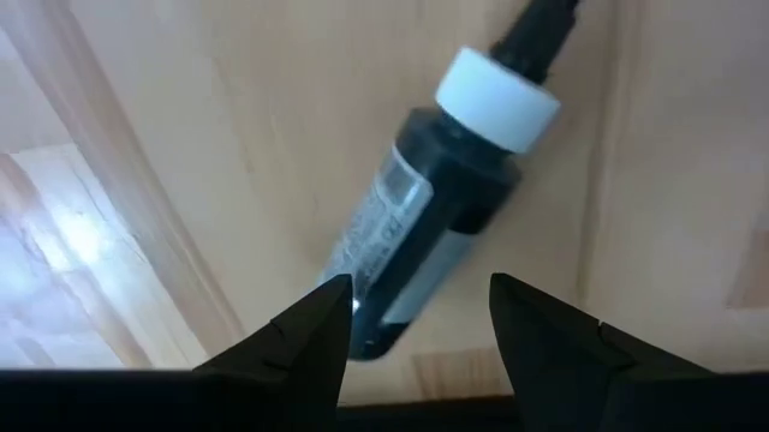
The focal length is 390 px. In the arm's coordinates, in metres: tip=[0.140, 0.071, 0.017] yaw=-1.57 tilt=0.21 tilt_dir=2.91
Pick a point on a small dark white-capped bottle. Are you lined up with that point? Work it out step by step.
Small dark white-capped bottle: pixel (439, 216)
Going straight down, the gripper lands at: (423, 287)
Offset right in the picture ~ 0.003 m
Offset up in the picture ~ 0.025 m
Picture right, in the arm's axes = (cos(yaw), sin(yaw)) = (cos(-1.57), sin(-1.57)) = (0.001, -1.000)
Picture up, in the arm's axes = (-sin(yaw), cos(yaw)) = (1.000, 0.001)
Move = offset right * picture right + offset up * picture up = 0.003 * (0.001, -1.000) + 0.025 * (1.000, 0.001) = (0.025, -0.003) m
New position = tip + move = (0.140, 0.071) + (0.025, -0.003) = (0.165, 0.068) m
Length of the move = sqrt(0.025**2 + (-0.003)**2) = 0.025 m
Lined up (within 0.02 m)? 0.025 >= 0.02, so no
